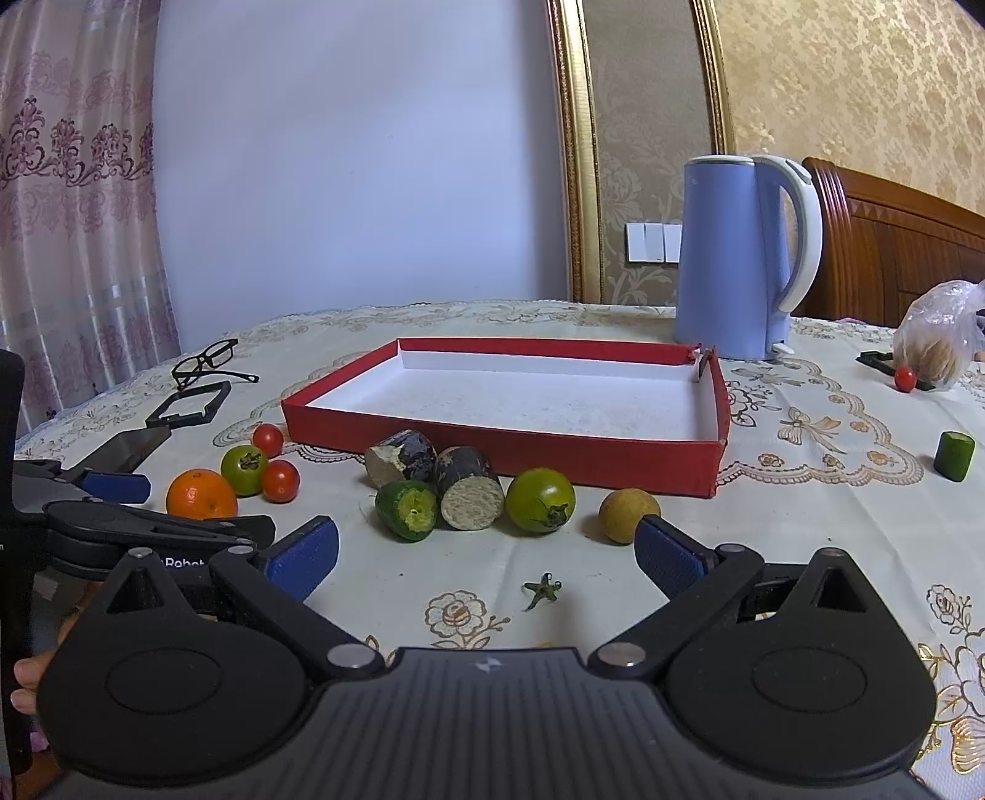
Of the two objects, the dark-skinned root chunk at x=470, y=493 and the blue kettle, the one with the shorter real length is the dark-skinned root chunk.
Horizontal move in the image needed to bring the dark-skinned root chunk to the blue kettle: right.
Considering only the image's vertical axis, the way the dark-skinned root chunk lies from the blue kettle is down.
toward the dark-skinned root chunk, the camera-relative depth direction for the blue kettle: closer
